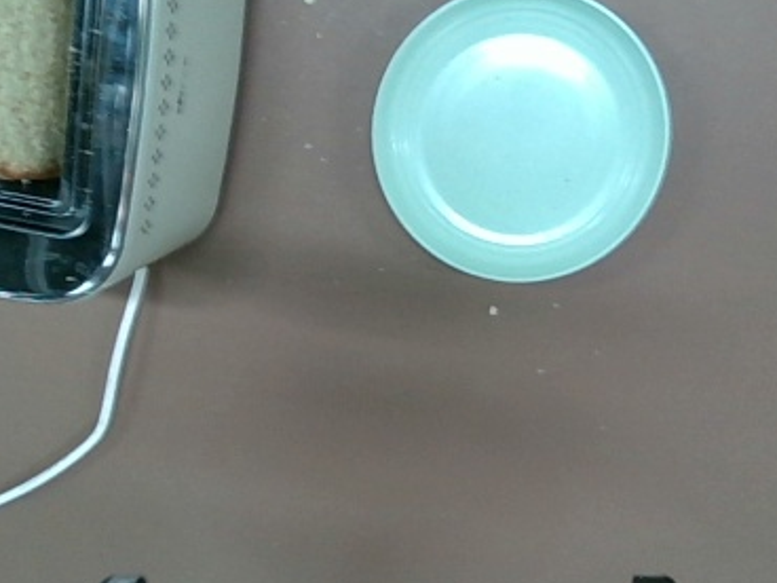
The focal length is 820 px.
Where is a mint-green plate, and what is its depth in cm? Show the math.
Location: (524, 121)
Opposite edges: (415, 238), (626, 28)
Apparent size = √((626 − 415)² + (238 − 28)²) = 298 px
Real size ≈ 19.8 cm
Distance from the camera = focal length × real size / apparent size = 820 × 19.8 / 298 = 54.5 cm
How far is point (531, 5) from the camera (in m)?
0.535
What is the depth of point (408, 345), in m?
0.612
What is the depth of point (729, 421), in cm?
61.6
